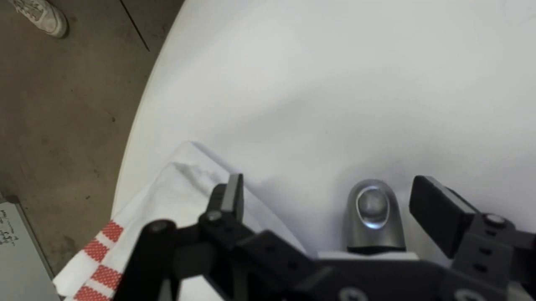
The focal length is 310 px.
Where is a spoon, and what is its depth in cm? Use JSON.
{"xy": [375, 236], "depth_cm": 15.7}
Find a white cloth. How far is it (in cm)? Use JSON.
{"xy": [176, 196], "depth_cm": 20.8}
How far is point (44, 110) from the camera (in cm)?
125.2
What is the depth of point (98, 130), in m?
1.199
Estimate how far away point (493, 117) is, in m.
0.162
